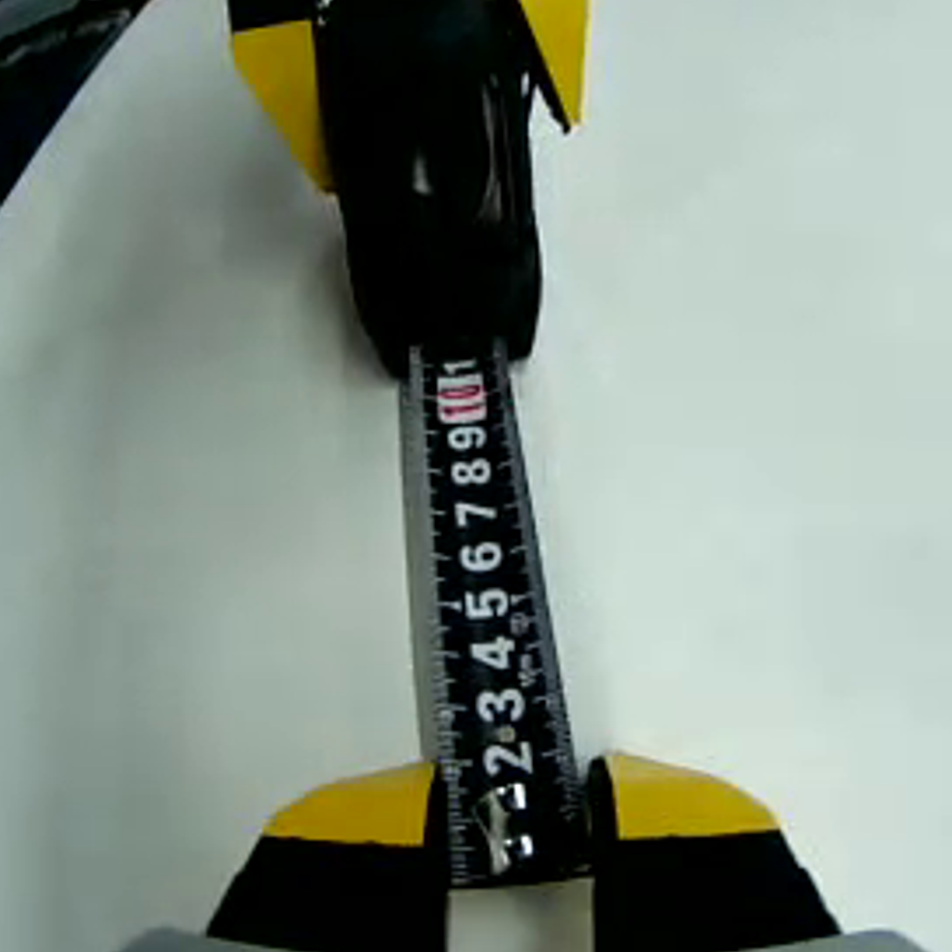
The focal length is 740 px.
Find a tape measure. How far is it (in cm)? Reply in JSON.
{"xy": [509, 768], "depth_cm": 11.3}
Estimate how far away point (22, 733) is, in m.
0.13
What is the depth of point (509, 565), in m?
0.14
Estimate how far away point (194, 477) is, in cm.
17.1
